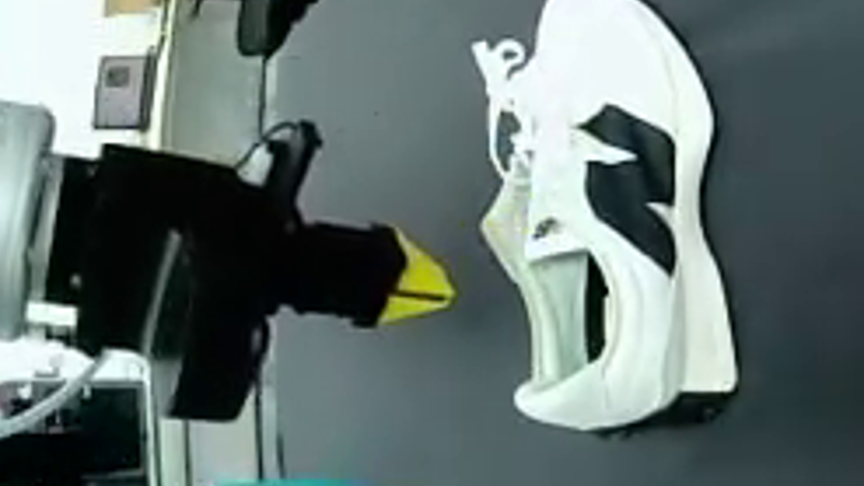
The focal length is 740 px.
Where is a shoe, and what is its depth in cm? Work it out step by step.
Pixel: (599, 124)
Edges: (489, 215), (701, 194)
Size in the image = sqrt((701 - 489)^2 + (215 - 194)^2) = 213 px
Real size ≈ 12.5 cm
Distance = focal length * real size / size in the image = 740 * 12.5 / 213 = 43.4 cm
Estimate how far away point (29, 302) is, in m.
0.25
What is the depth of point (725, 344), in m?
0.41
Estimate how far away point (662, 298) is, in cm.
38.8
